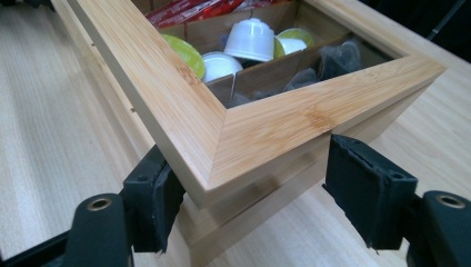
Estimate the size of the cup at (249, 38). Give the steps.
Physical size ≈ 3.9 cm
Endpoints: (229, 35), (273, 42)
Apparent size = √((273 - 229)² + (42 - 35)²) = 45 px
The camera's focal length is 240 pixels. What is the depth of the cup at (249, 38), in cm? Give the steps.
Distance from the camera = focal length × physical size / apparent size = 240 × 3.9 / 45 = 20.8 cm
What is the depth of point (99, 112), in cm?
22.1
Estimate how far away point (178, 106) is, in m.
0.080
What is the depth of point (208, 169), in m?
0.067
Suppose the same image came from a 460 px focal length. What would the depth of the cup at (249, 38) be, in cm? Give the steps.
Distance from the camera = focal length × physical size / apparent size = 460 × 3.9 / 45 = 39.9 cm
